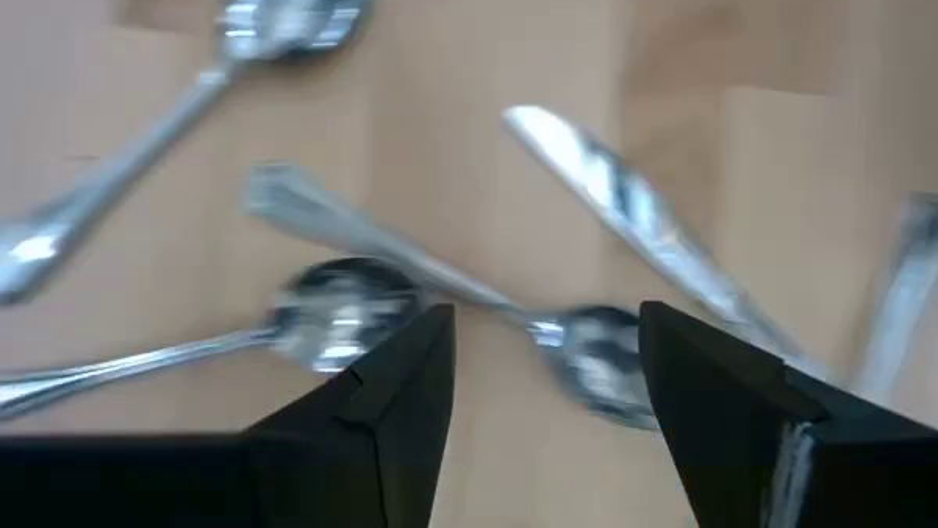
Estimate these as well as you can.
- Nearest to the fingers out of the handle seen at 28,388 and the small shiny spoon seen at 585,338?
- The small shiny spoon.
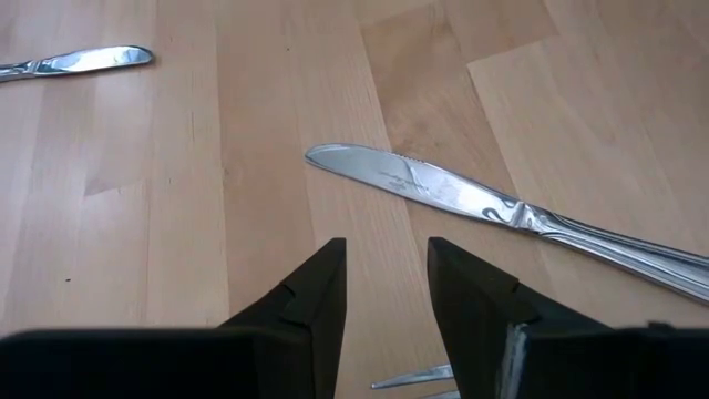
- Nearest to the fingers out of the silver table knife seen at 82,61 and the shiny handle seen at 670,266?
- The shiny handle.
